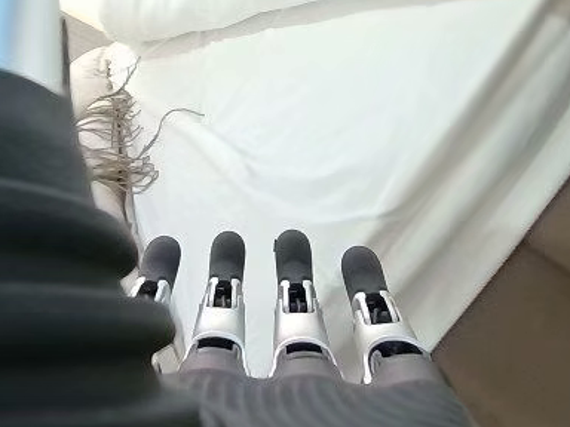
What's the range from the camera to the spot at pixel x=190, y=71 in millimeters? Tell me briefly. Maybe 874 mm.
Tell me how far into the scene the spot at pixel x=213, y=138 sits, measured from the camera. Use millimeters. Answer in a sentence. That's 712 mm.
Determine whether the spot at pixel x=316, y=160 is positioned farther from the camera than the spot at pixel x=192, y=82. Return a boolean. false
I'd like to know the distance between the sheet near x=379, y=125 and the spot at pixel x=438, y=83. Use millimeters. Tell me briefly. roughly 65 mm
Tell me if the sheet near x=379, y=125 is nearer to the camera than 270 mm. Return a boolean. false
I'm trying to tell which is farther from the camera, the spot at pixel x=495, y=297 or the spot at pixel x=208, y=126. Answer in a sentence. The spot at pixel x=208, y=126 lies farther out.
What's the depth to the spot at pixel x=438, y=83 in millimeters? Answer in a sentence. The depth is 442 mm.
Straight-line distance, the spot at pixel x=192, y=82 to the spot at pixel x=316, y=160 in millimeters? Tell me briefly. Close to 437 mm.
